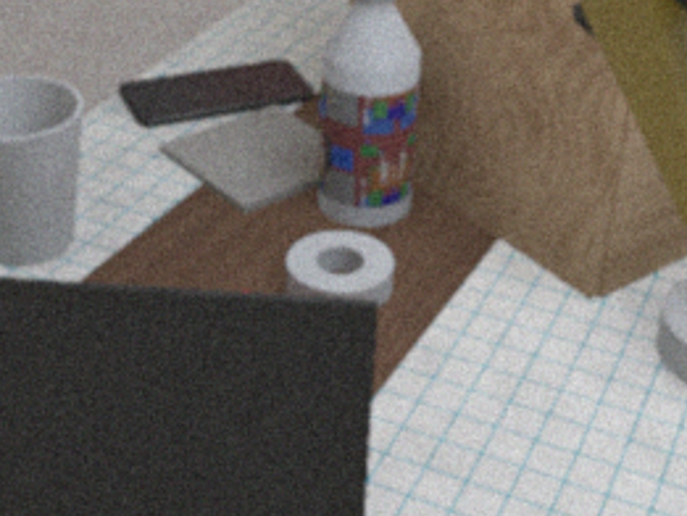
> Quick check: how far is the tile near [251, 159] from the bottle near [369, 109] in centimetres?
About 14.3 centimeters, straight-line.
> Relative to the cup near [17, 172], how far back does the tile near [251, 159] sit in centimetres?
by 16.2 centimeters
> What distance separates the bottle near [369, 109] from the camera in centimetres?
Estimated at 84.4 centimeters.
